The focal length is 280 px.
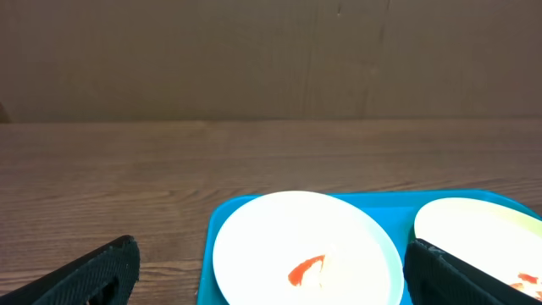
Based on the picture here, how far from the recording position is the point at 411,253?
92 millimetres

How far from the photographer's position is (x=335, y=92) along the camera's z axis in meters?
0.609

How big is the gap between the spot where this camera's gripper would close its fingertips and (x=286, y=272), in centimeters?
20.0

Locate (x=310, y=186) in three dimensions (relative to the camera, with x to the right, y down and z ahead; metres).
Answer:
(0.057, 0.050, 0.410)

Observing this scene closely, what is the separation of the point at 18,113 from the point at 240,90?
0.468 meters

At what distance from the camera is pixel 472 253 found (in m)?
0.302

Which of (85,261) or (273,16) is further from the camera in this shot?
(273,16)

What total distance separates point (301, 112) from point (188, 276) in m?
0.440

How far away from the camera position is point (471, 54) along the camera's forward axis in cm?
59.7

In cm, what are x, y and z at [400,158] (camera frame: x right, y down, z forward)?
(23.1, 0.8, 49.6)

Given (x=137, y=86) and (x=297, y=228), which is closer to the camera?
(x=297, y=228)

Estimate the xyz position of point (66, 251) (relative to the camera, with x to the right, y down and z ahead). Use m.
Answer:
(-0.221, 0.105, 0.293)

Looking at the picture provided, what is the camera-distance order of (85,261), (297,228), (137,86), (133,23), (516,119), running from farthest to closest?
(516,119) → (137,86) → (133,23) → (297,228) → (85,261)

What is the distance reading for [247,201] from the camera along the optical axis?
35.8cm

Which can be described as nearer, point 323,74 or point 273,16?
point 273,16

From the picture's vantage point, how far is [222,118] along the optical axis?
0.613m

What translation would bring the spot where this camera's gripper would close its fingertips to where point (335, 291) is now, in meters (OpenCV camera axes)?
(0.061, 0.096, 0.163)

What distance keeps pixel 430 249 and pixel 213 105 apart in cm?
55.8

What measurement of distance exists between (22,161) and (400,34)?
0.724 metres

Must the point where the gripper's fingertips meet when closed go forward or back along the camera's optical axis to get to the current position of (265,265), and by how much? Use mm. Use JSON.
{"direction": "forward", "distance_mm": 185}

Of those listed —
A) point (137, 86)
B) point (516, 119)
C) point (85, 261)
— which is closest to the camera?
point (85, 261)

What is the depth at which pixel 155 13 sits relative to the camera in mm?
494

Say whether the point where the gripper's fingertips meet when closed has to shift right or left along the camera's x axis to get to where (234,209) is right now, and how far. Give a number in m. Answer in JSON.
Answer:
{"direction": "left", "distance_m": 0.047}

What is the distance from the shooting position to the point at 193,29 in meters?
0.514

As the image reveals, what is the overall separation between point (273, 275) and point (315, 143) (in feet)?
1.006

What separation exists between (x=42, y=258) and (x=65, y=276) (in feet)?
0.987

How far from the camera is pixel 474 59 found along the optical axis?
1.982ft
